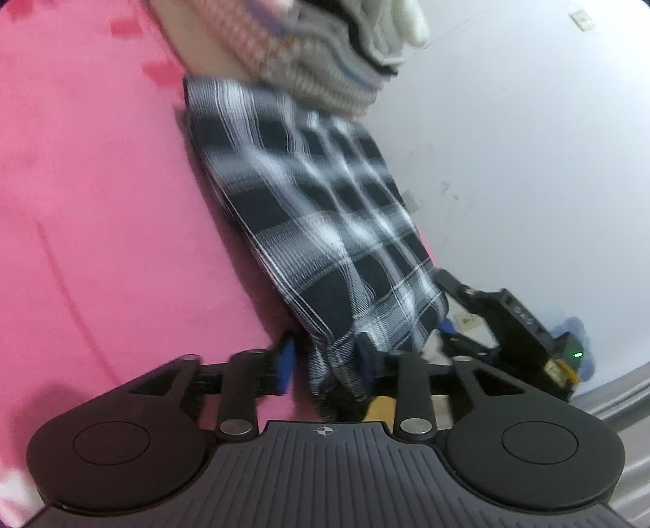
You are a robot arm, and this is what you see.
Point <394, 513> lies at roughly 35 millimetres from the camera.
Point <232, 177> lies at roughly 139 millimetres from the camera.
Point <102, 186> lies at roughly 94 millimetres from the camera.
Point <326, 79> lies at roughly 229 millimetres from the camera.
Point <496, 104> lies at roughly 832 millimetres from the camera.
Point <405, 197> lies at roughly 1094 millimetres from the camera.
